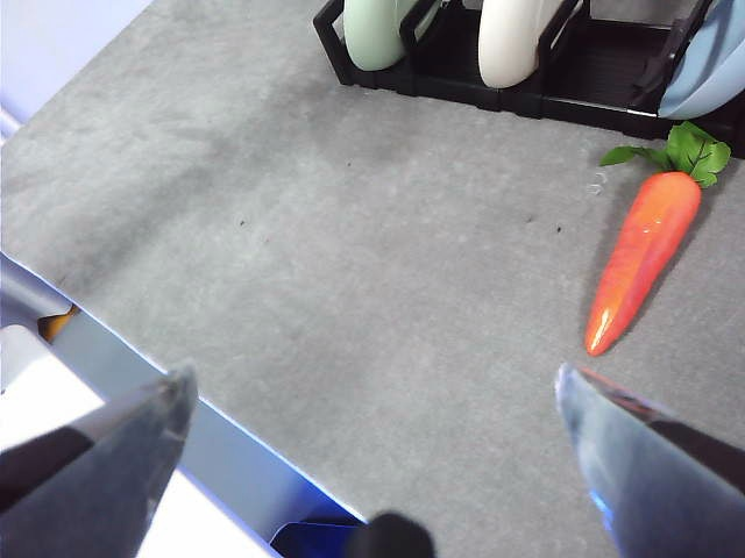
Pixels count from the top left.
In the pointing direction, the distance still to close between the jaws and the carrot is 22.7 centimeters.
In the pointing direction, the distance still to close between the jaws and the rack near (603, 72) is 38.7 centimeters.
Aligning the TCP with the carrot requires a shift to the right.
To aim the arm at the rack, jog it 19.8 centimeters right and 7.3 centimeters up.
